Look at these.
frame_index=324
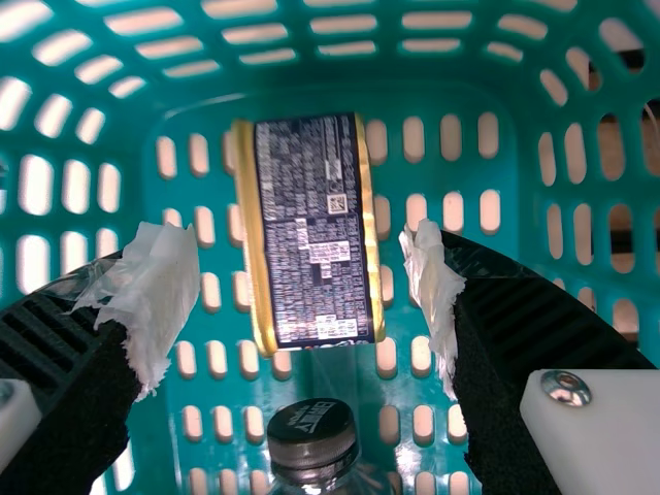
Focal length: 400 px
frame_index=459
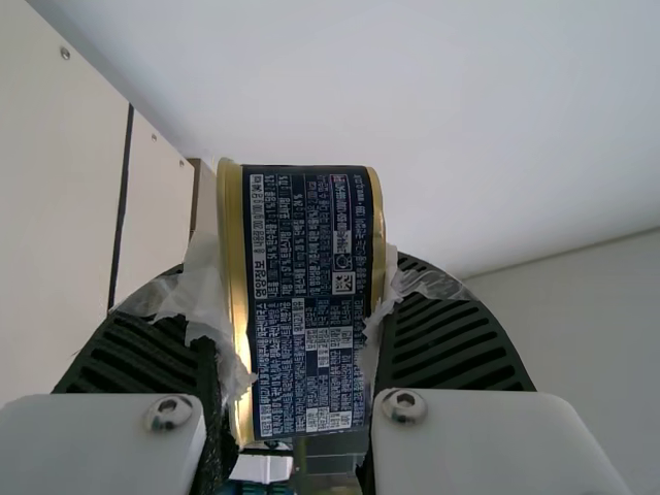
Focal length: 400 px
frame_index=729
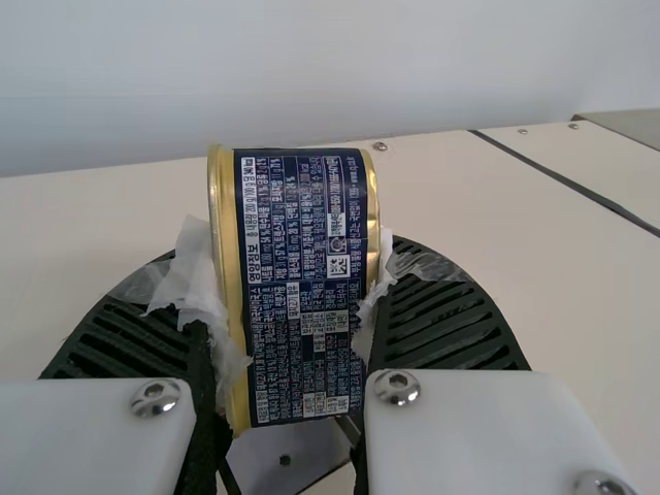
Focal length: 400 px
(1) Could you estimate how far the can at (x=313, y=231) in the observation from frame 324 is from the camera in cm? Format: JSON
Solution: {"estimate_cm": 15.2}
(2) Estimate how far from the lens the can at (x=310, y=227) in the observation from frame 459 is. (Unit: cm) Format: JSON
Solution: {"estimate_cm": 10.8}
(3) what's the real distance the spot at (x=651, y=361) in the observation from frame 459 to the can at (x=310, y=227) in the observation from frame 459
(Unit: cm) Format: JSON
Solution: {"estimate_cm": 162.6}
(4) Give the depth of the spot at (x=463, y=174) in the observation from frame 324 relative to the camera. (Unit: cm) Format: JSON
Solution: {"estimate_cm": 19.9}
